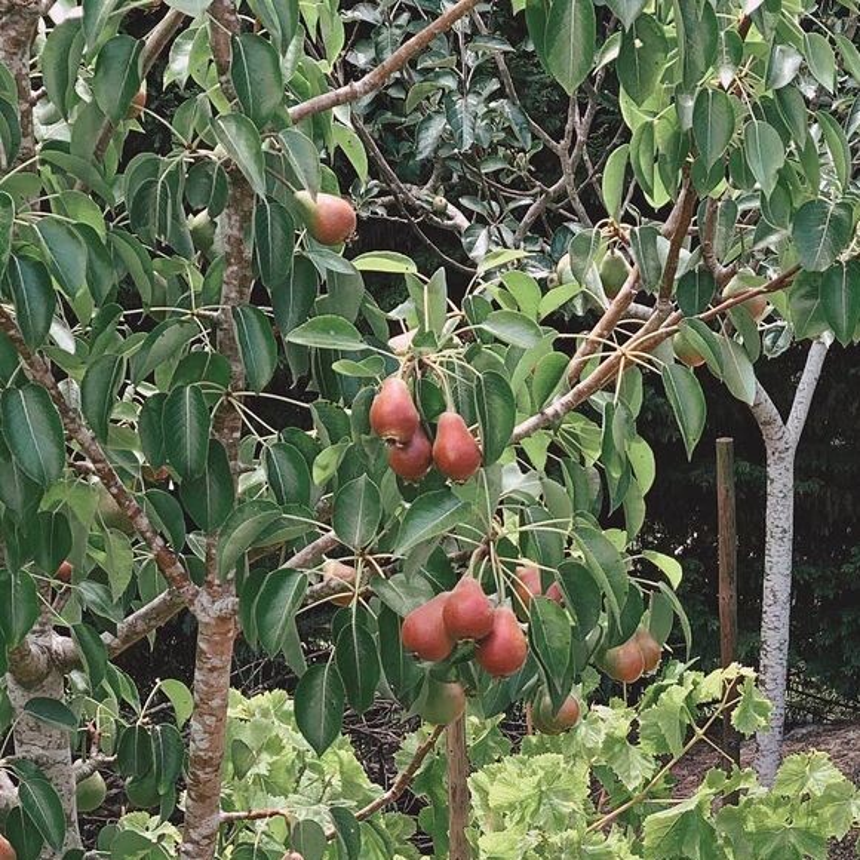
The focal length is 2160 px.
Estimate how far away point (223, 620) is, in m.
3.03
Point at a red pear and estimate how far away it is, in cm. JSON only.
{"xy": [503, 645], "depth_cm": 273.1}
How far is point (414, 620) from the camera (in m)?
2.73
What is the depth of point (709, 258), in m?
2.99
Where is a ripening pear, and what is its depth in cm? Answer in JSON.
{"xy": [455, 448], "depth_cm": 268.4}
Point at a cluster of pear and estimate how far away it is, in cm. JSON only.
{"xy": [417, 441], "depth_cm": 272.6}
